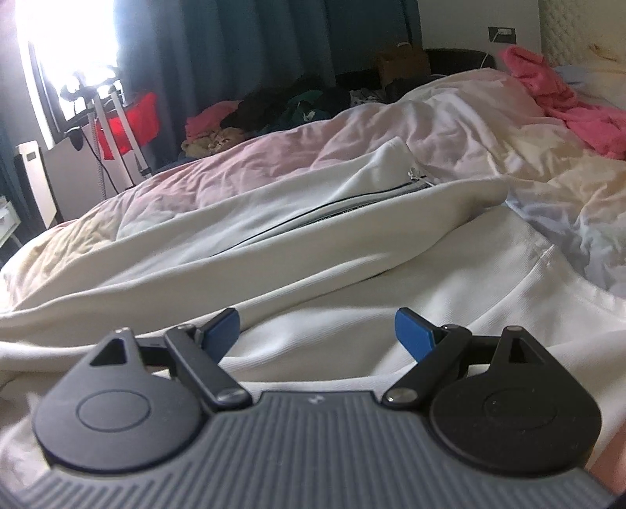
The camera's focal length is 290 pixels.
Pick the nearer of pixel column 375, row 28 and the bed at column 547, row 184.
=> bed at column 547, row 184
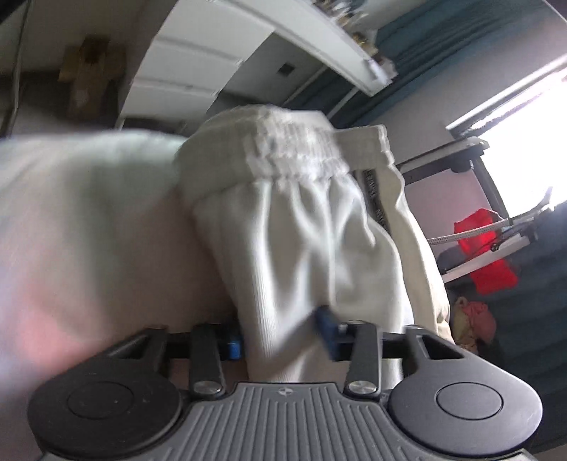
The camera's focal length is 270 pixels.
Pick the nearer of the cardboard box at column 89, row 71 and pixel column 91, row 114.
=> cardboard box at column 89, row 71
